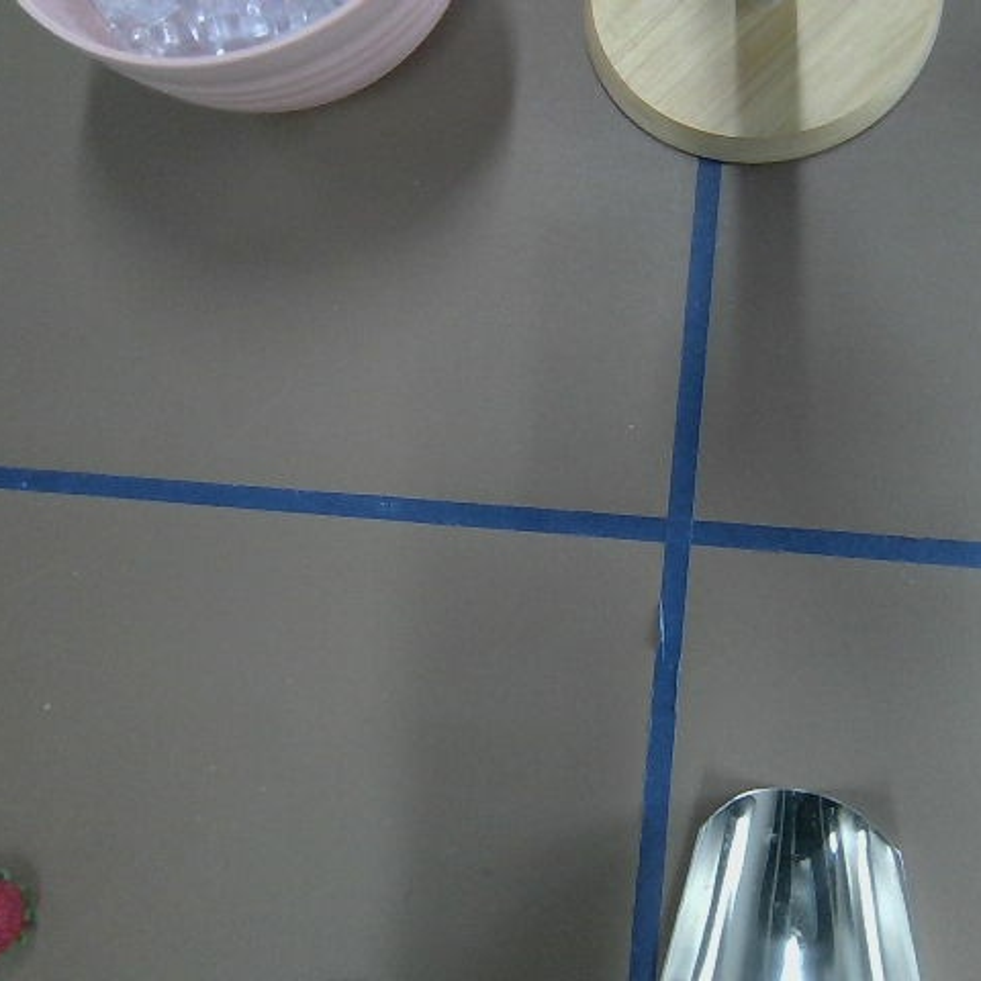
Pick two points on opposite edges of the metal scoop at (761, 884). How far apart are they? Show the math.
True size ≈ 7.7 cm
Opposite edges: (685, 884), (904, 884)
Size in pixels = 904 - 685 = 219 px
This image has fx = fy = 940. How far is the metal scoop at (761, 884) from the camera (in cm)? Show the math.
Depth = focal length × true size / size in pixels = 940 × 7.7 / 219 = 33.1 cm
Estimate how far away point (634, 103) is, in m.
0.400
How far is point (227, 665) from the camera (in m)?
0.393
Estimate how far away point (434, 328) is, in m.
0.404
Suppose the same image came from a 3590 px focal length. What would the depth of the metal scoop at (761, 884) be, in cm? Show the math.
Depth = focal length × true size / size in pixels = 3590 × 7.7 / 219 = 126.2 cm
